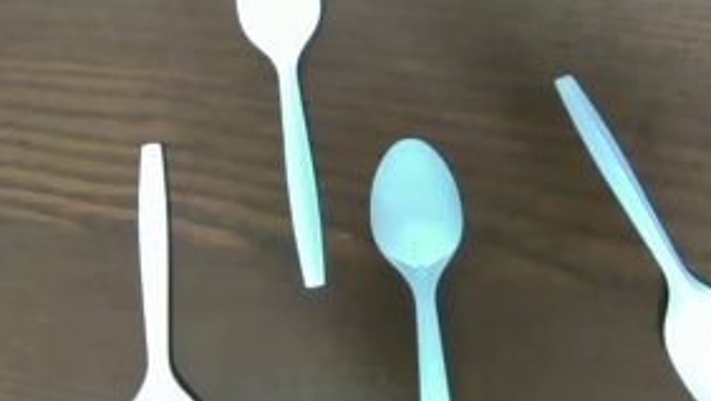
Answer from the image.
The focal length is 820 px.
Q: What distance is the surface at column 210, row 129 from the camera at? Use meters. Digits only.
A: 0.365
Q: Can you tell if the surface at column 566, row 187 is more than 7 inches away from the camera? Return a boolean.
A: True
